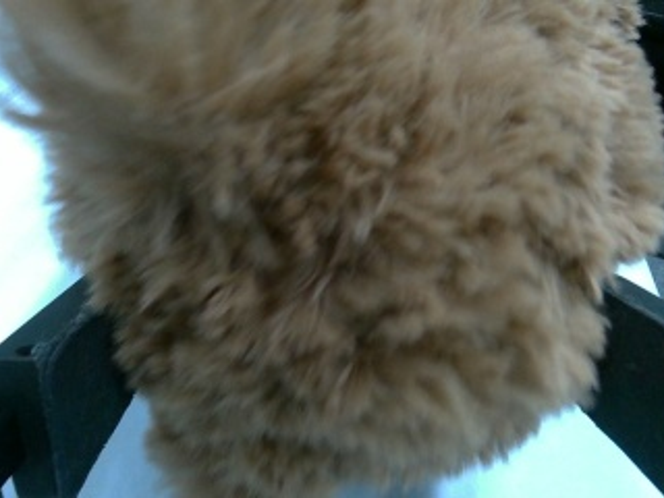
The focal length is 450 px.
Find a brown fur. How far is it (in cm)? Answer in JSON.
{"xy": [353, 250], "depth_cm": 6.1}
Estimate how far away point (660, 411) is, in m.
0.072
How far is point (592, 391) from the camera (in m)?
0.084
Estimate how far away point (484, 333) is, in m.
0.064
